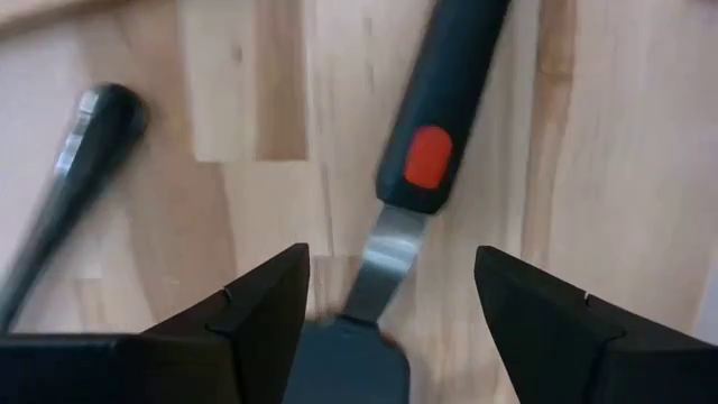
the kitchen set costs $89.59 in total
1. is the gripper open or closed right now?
it's open, with a clear gap between the two fingers.
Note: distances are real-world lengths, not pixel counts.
2. Next, the distance between the spot at pixel (508, 27) and the spot at pixel (371, 274). Reply in plain English.
The 3D distance between the spot at pixel (508, 27) and the spot at pixel (371, 274) comes to 12.9 centimetres.
3. Report the point-to-point distance between the spot at pixel (567, 185) and the black spatula @ (417, 125). Reply in plain English.
The spot at pixel (567, 185) and the black spatula @ (417, 125) sit about 9.1 centimetres from each other.
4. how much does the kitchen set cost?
$89.59
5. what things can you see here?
a spatula, a long dark object, a wooden surface and gripper fingers
6. Quick one: depth of the spot at pixel (371, 274)? Reply in plain English.
The spot at pixel (371, 274) lies at roughly 16.8 centimetres from the camera.
7. how far past the spot at pixel (494, 296) is the black spatula @ (417, 125), depth-wise
Reply in plain English.
The black spatula @ (417, 125) is farther from the camera than the spot at pixel (494, 296) by 4.8 centimetres.
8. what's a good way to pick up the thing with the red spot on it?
grip it firmly around the thick black handle, near the red spot.
